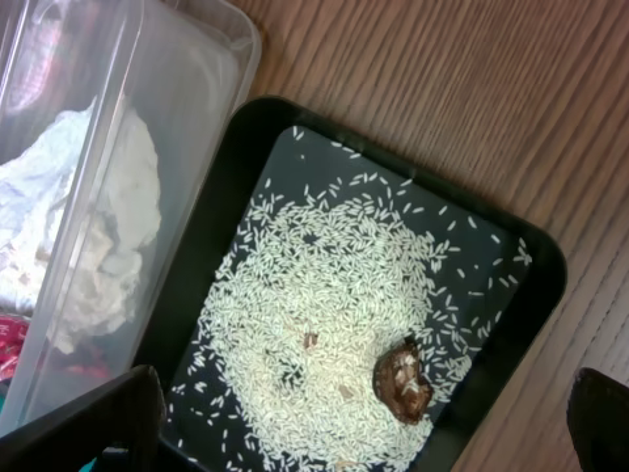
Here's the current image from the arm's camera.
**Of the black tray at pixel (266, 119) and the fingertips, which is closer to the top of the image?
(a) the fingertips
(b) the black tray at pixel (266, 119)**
b

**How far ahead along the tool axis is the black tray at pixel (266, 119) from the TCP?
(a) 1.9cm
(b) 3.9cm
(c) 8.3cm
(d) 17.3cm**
d

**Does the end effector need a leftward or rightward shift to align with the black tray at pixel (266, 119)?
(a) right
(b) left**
b

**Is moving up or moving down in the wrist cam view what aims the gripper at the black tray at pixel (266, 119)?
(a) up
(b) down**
a

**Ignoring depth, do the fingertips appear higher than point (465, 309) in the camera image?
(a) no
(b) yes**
a

